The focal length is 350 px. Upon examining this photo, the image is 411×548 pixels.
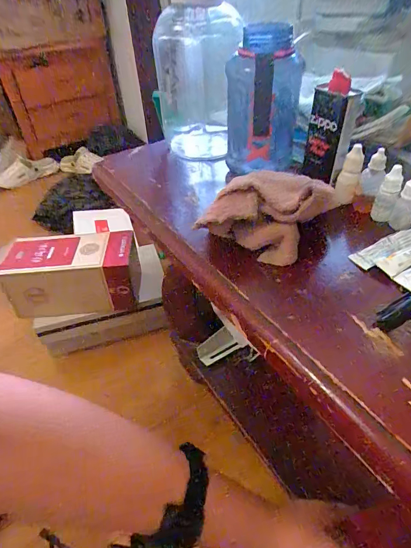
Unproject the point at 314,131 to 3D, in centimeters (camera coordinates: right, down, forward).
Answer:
(13.0, -16.9, 41.0)

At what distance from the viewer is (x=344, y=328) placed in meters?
0.286

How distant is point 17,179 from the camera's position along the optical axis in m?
1.443

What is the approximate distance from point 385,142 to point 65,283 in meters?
0.648

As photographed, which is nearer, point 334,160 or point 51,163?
point 334,160

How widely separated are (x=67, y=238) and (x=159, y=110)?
1.144ft

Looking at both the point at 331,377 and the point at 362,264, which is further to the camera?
the point at 362,264

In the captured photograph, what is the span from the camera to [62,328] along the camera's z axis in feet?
2.698

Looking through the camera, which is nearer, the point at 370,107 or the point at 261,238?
the point at 261,238

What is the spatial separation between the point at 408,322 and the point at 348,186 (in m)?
0.194

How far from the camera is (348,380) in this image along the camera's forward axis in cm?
24.5

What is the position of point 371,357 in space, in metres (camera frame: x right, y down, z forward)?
(0.124, 0.063, 0.260)

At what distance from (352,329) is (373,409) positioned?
7.0 centimetres

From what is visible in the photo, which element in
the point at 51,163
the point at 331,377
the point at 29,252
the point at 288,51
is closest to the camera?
the point at 331,377

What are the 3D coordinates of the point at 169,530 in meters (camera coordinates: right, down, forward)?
(-0.033, 0.231, 0.311)

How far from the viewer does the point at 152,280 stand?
0.998 meters

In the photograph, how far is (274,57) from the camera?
36.9 centimetres

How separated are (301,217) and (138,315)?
600 millimetres

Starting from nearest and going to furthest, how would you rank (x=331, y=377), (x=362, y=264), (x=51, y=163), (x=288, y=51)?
(x=331, y=377), (x=362, y=264), (x=288, y=51), (x=51, y=163)

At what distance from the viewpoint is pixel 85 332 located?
845 mm

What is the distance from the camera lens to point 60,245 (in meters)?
0.776

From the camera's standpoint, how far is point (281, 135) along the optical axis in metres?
0.456

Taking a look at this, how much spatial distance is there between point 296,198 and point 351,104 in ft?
0.421
